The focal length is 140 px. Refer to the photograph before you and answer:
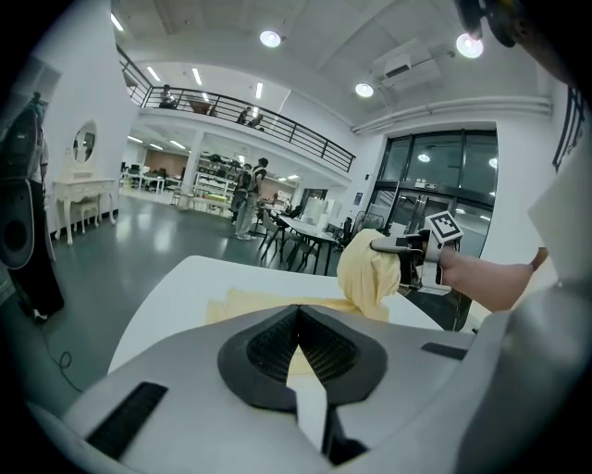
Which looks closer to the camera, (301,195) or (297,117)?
(297,117)

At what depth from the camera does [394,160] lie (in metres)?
3.90

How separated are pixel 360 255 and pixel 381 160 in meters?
5.53

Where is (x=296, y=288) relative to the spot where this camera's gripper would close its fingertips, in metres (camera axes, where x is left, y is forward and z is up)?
(0.010, 0.431, -0.156)

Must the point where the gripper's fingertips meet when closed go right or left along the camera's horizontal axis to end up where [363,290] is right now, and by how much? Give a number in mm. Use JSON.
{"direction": "right", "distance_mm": 130}

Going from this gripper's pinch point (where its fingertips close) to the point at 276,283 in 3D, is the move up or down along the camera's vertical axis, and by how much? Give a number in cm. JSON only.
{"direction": "down", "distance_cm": 13.0}

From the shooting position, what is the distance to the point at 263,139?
12.092 feet

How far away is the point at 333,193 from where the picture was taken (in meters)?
6.05

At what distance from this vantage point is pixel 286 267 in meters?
2.36

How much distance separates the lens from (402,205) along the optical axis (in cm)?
339.7

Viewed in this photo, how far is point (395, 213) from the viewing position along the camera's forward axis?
3.60m

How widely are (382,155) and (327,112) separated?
8.645 feet

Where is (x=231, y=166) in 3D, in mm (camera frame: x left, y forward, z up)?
(1974, 3739, 2126)

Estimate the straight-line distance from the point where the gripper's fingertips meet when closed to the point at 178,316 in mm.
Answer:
339

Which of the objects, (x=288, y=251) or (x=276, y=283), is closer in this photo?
(x=276, y=283)

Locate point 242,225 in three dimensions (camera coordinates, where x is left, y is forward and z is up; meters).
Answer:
(1.166, 2.884, 0.237)

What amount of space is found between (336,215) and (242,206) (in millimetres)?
3854

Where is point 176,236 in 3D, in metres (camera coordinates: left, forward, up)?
(2.112, 1.997, -0.002)

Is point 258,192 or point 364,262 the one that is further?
point 258,192

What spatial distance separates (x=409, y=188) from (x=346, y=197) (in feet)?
7.79

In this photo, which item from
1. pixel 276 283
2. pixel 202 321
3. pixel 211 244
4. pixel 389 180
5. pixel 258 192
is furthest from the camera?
pixel 389 180

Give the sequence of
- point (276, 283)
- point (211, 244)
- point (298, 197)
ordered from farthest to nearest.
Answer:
point (298, 197) → point (211, 244) → point (276, 283)

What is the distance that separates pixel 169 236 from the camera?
190.3 centimetres

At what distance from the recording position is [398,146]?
12.299ft

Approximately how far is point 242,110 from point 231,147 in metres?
1.38

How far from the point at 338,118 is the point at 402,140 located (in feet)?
8.48

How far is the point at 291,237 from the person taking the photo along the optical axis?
100.38 inches
